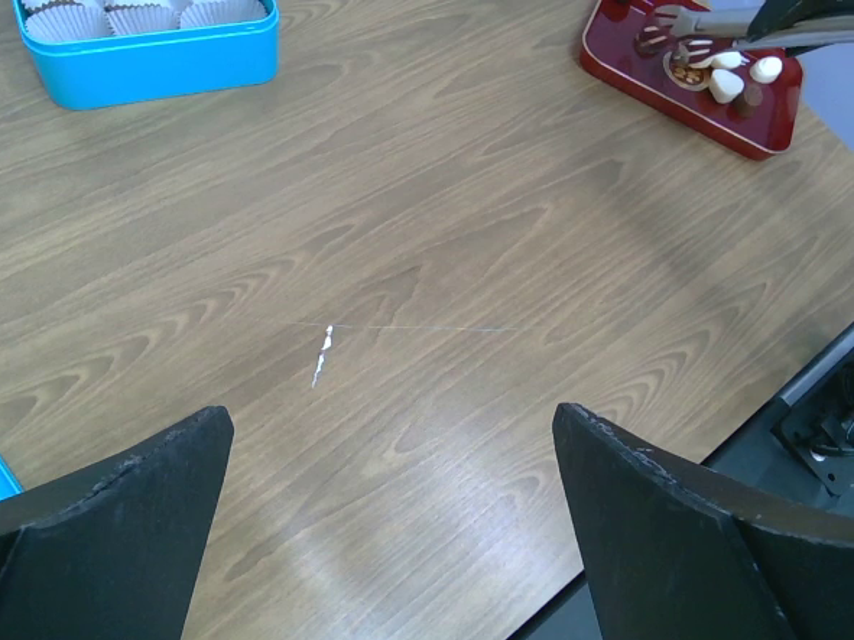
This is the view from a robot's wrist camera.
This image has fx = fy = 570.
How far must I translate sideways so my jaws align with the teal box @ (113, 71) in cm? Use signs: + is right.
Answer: -20.9
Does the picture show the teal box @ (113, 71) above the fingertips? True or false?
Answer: True.
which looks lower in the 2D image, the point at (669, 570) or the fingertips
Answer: The point at (669, 570).
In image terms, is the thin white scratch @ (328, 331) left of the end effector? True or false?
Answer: True.
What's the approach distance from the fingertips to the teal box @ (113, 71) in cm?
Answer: 34.7
